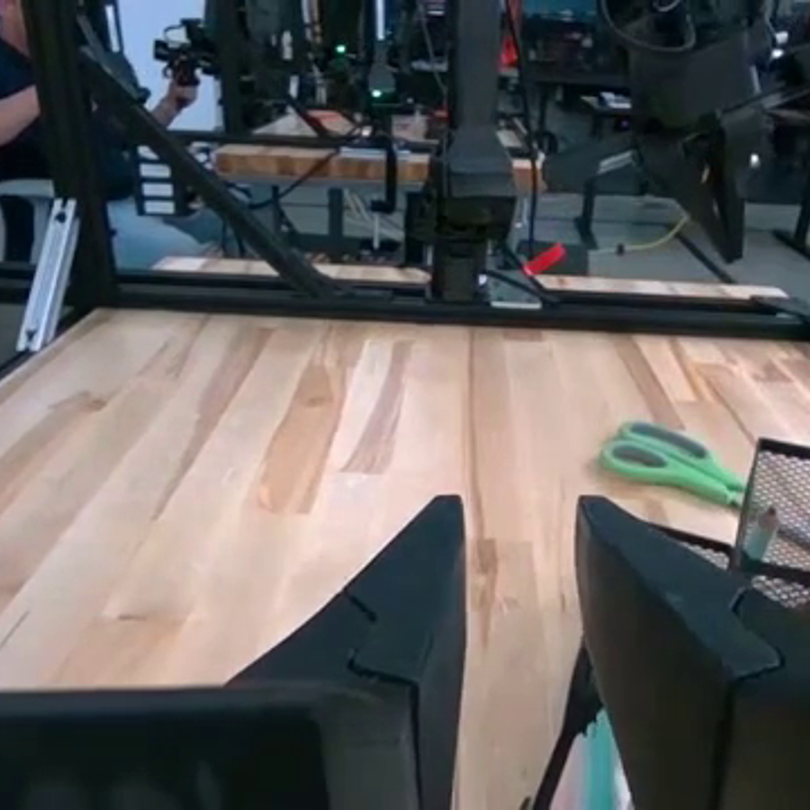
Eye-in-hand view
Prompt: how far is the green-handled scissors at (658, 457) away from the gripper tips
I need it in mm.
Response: 410

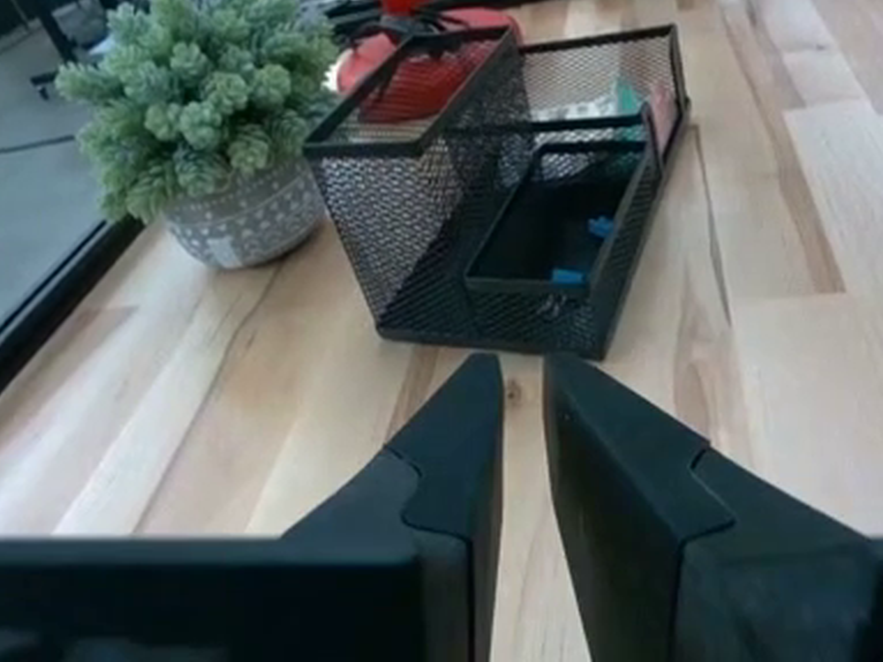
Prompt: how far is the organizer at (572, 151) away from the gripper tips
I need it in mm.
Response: 284

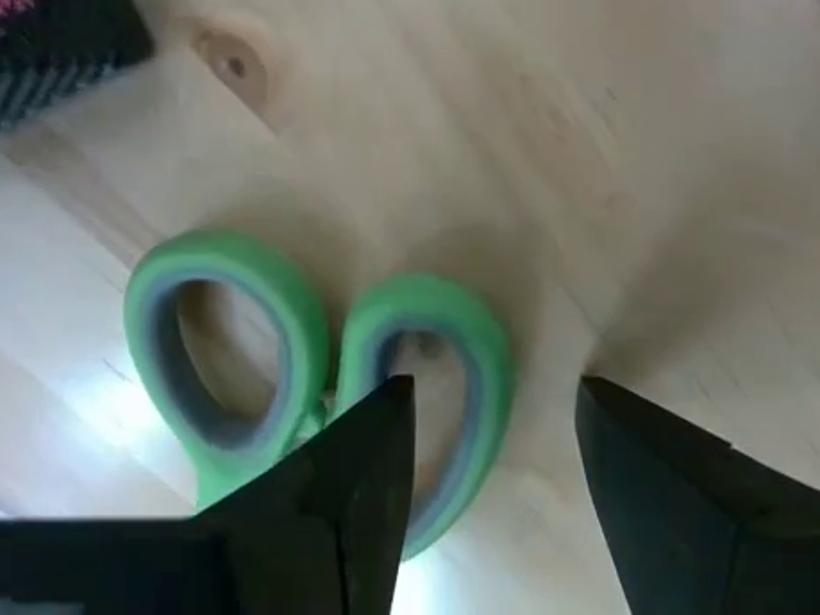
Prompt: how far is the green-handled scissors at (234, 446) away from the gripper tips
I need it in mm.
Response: 51

